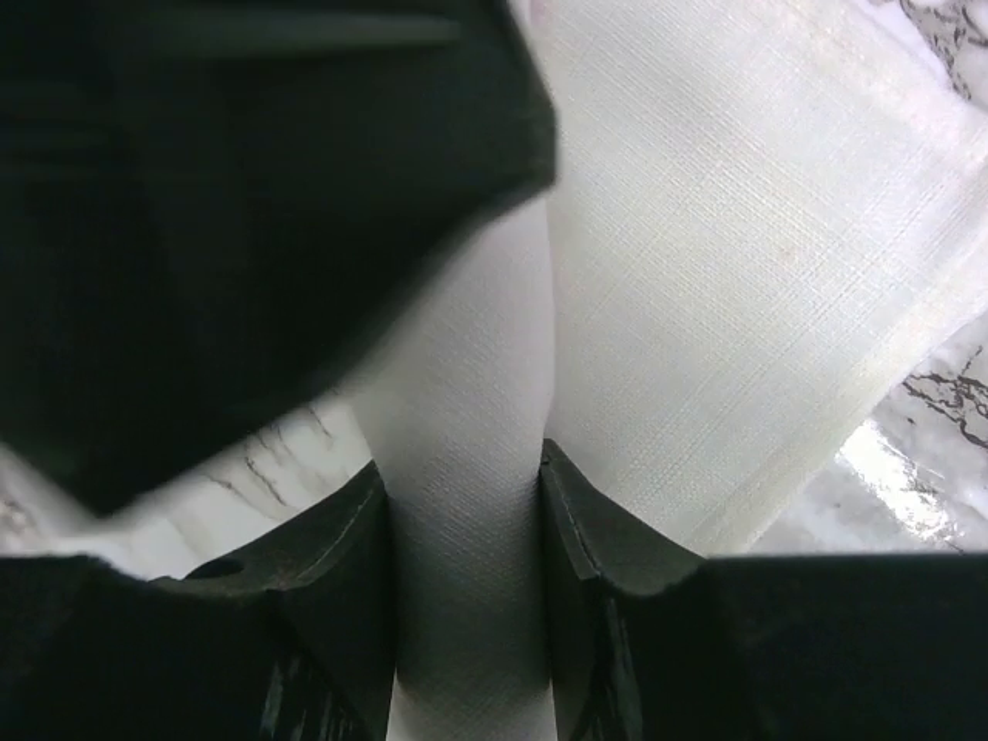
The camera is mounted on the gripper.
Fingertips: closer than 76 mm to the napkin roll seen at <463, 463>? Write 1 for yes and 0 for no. 1
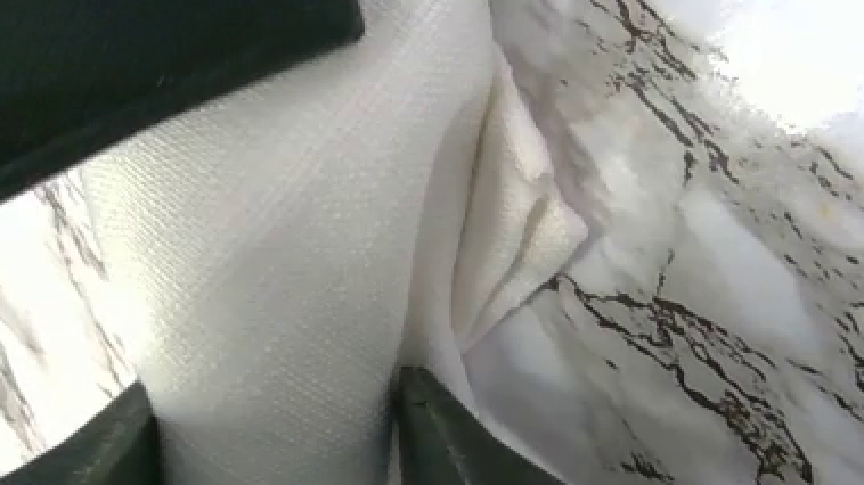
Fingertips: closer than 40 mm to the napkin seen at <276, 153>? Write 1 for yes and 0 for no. 0
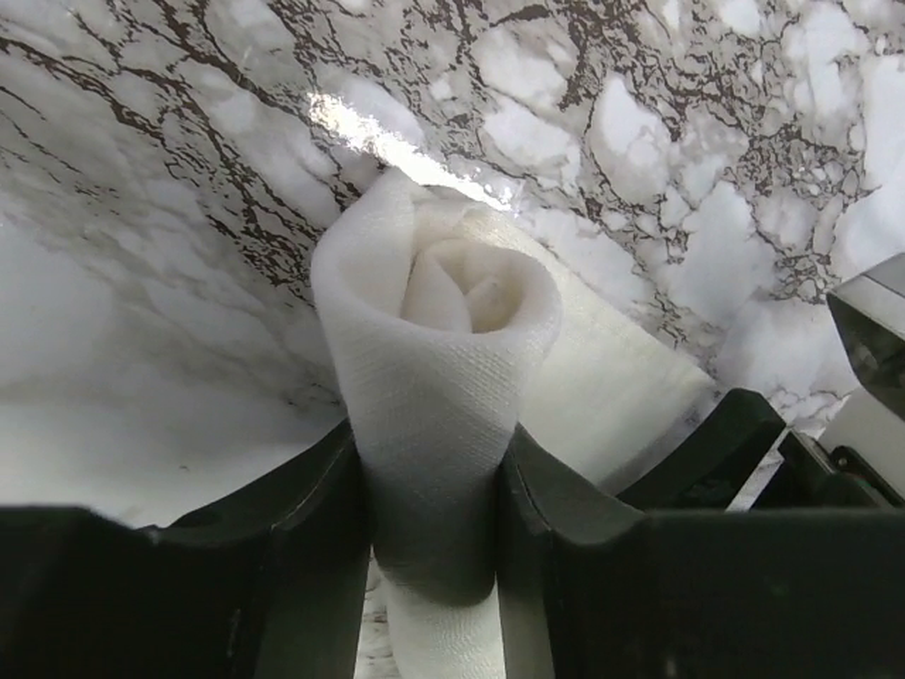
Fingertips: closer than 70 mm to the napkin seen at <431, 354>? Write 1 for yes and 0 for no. 1
